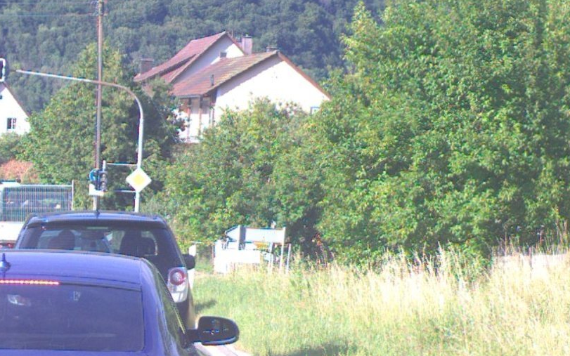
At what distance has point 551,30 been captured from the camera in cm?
4161

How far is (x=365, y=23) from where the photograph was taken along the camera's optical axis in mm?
42754

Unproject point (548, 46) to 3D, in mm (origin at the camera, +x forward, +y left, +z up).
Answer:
(41259, -4480, 2224)

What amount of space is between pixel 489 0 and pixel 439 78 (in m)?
1.71

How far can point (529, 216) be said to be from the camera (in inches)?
1756

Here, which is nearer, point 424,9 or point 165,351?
point 165,351

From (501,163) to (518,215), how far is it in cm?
96

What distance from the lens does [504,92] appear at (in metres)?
41.8

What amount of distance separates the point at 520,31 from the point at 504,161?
254 cm

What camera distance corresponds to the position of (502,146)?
134 feet

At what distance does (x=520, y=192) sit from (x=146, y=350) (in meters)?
32.9

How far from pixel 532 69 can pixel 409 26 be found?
2699 mm

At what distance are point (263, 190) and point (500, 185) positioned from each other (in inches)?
1298

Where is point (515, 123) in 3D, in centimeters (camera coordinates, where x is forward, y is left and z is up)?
(4223, -402, 93)

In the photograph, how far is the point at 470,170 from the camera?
137ft

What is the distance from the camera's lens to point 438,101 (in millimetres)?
42060

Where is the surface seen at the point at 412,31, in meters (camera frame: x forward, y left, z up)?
(42.89, -2.27, 2.58)

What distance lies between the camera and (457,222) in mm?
41613

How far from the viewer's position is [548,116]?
41820 millimetres
